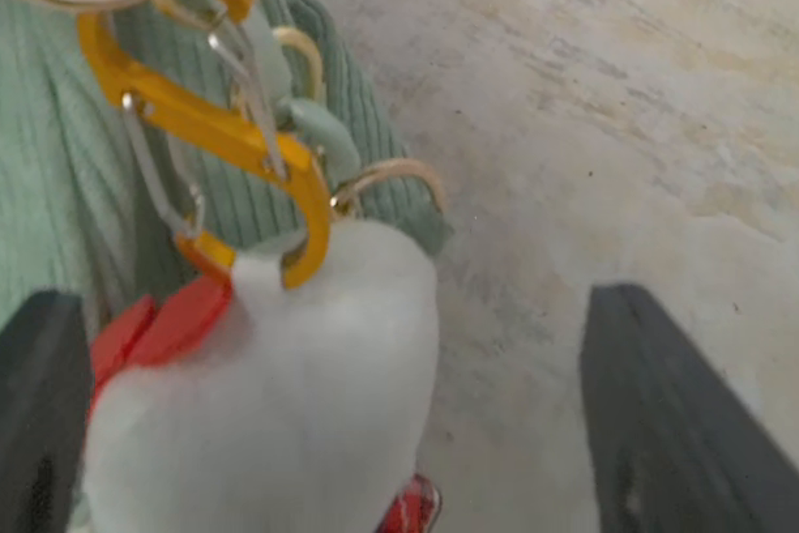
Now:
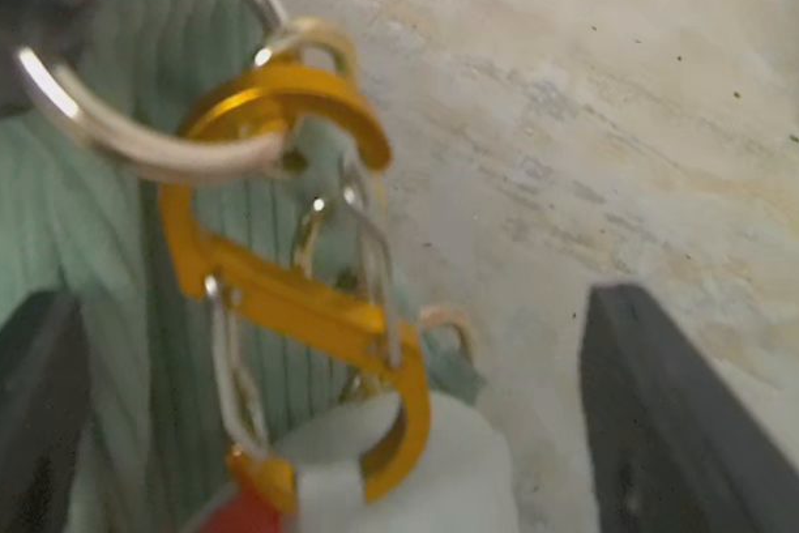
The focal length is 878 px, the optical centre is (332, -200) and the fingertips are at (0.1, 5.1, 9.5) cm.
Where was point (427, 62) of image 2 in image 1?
out of view
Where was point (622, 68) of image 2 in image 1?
out of view
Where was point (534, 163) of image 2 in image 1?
[562, 43]
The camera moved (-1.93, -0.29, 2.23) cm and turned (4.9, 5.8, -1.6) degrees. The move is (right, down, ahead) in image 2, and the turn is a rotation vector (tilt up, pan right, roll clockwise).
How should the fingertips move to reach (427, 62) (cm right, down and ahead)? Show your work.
Match in image 1: out of view, so can't triangulate
Depth ~ 32.4 cm
Right of the camera ~ 3.5 cm
Down from the camera ~ 8.9 cm
From the fingertips = (right, down, depth) - fingertips = (3.5, 8.9, 32.4) - (0.1, 5.1, 9.5) = (3.4, 3.8, 22.9) cm
Is that point where the fingertips would close? no
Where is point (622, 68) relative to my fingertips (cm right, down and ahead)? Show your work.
Match in image 1: out of view, so can't triangulate
Depth ~ 33.0 cm
Right of the camera ~ 10.9 cm
Down from the camera ~ 9.3 cm
From the fingertips = (right, down, depth) - fingertips = (10.9, 9.3, 33.0) - (0.1, 5.1, 9.5) = (10.8, 4.2, 23.5) cm
Is that point where the fingertips would close? no
